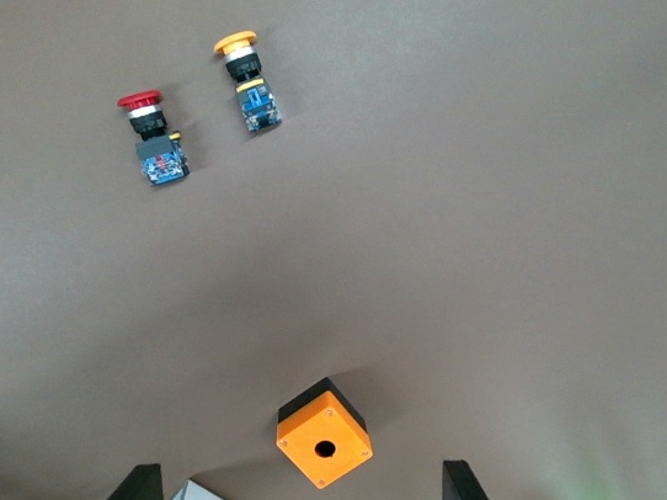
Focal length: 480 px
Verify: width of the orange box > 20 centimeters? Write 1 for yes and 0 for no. 0
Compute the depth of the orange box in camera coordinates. 48.7 centimeters or so.
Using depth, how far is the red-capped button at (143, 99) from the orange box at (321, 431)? It's about 35.2 centimeters.
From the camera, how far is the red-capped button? Roughly 40.6 centimeters.
